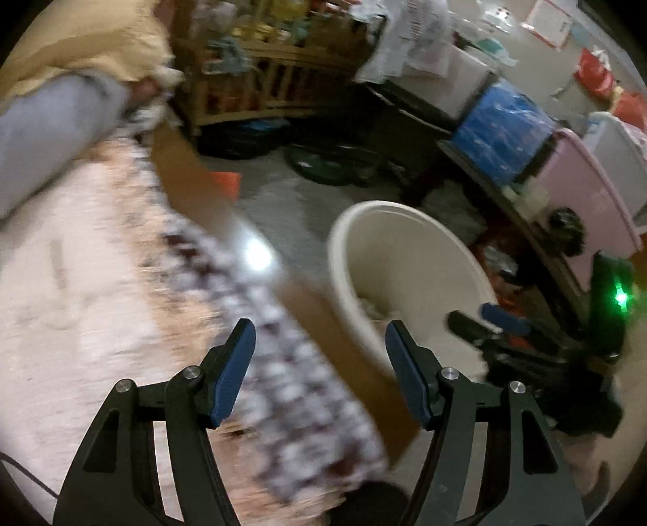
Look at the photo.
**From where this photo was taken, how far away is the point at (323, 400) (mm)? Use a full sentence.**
Relative to the camera, the point at (323, 400) sits at a depth of 157 mm.

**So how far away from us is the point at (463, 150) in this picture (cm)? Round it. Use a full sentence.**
In this image, the depth of the point at (463, 150) is roughly 75 cm.

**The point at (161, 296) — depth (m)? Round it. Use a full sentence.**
The point at (161, 296) appears at a camera distance of 0.16 m.

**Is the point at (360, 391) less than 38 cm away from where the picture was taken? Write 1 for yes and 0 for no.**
1

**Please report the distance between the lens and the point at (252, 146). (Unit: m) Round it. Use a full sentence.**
From the lens, the point at (252, 146) is about 0.97 m away.

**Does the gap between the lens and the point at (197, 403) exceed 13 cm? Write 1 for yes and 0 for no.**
0

